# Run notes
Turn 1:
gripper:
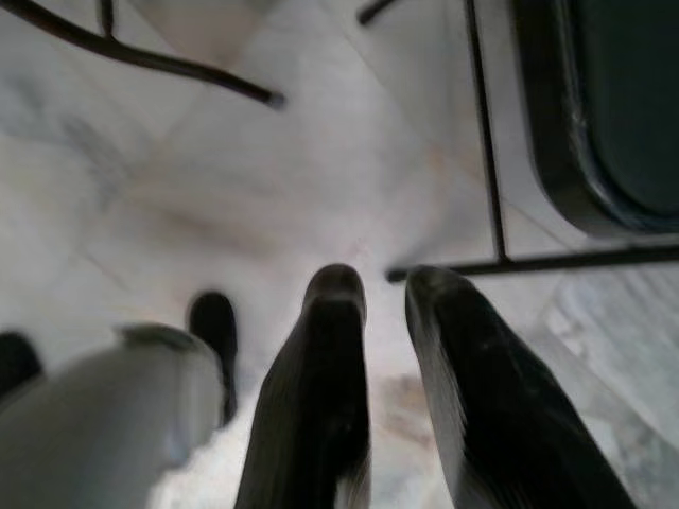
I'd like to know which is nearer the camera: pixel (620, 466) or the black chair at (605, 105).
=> the black chair at (605, 105)
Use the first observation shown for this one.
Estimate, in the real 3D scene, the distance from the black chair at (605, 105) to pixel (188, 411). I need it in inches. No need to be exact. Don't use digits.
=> twelve inches
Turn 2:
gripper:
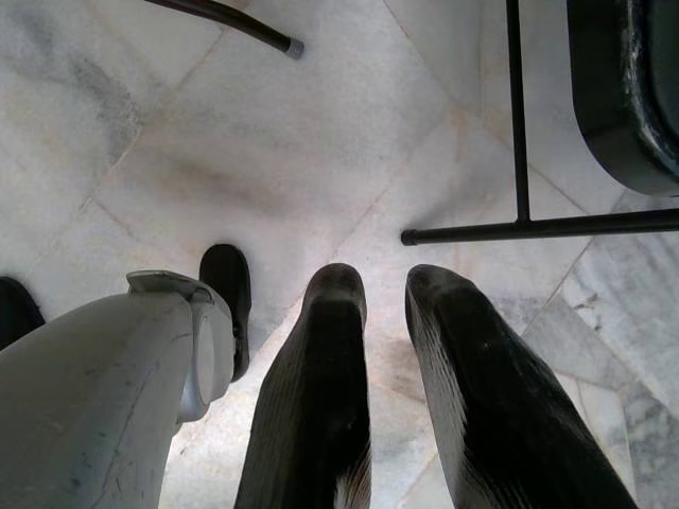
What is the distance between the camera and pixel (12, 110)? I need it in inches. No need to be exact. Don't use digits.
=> twenty-three inches
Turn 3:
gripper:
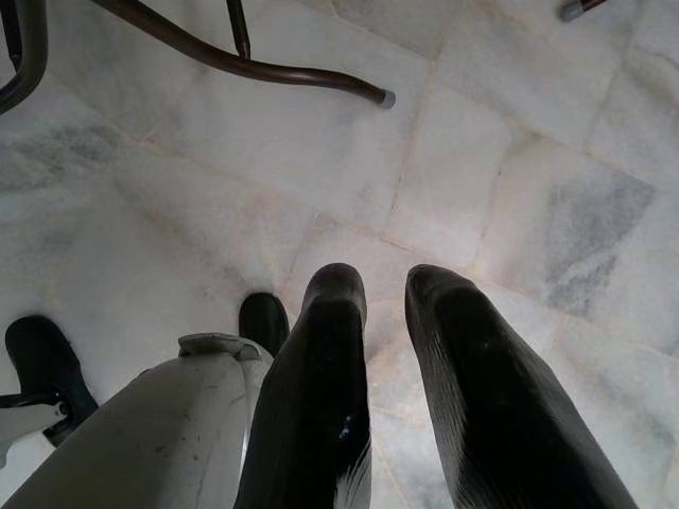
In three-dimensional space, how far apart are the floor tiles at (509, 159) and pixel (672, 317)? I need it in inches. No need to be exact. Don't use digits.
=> fifteen inches
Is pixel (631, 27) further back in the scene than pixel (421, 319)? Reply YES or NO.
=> YES
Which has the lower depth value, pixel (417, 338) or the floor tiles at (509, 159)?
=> pixel (417, 338)
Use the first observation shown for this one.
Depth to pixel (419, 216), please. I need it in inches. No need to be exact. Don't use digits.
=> twenty-six inches
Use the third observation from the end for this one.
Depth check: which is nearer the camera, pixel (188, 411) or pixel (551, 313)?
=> pixel (188, 411)
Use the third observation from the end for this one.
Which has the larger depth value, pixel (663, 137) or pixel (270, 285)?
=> pixel (270, 285)
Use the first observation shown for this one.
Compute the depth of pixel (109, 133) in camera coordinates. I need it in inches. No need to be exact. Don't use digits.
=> twenty-four inches
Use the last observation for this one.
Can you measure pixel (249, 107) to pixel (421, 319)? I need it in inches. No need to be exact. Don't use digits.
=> twenty-four inches
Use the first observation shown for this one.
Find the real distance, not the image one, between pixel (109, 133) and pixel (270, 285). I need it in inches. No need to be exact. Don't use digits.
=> twelve inches
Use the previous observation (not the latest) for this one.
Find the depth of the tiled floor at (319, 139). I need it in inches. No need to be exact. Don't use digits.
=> twenty-five inches
